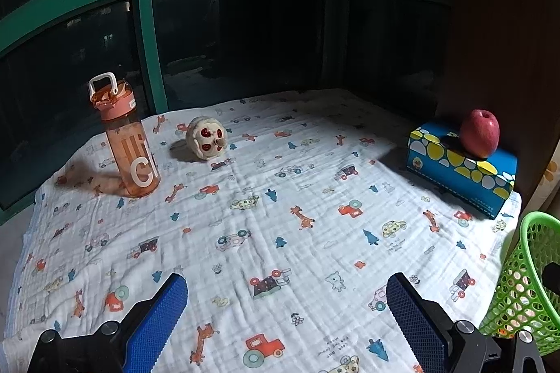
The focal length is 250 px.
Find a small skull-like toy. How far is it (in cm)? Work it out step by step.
Location: (205, 135)
Edge pixels: (192, 151), (220, 123)
Size in pixels = sqrt((220 - 192)**2 + (151 - 123)**2) = 40 px
Real size ~ 7.7 cm
Depth = focal length * real size / size in pixels = 250 * 7.7 / 40 = 48.1 cm
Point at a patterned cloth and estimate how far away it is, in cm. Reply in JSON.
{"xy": [286, 234], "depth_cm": 35.1}
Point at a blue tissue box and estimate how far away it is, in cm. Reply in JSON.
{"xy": [438, 157], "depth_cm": 38.8}
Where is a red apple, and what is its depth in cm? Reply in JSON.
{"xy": [479, 131], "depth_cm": 31.4}
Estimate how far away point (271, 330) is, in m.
0.25
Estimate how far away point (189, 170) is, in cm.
47.7
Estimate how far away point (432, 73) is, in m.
0.55
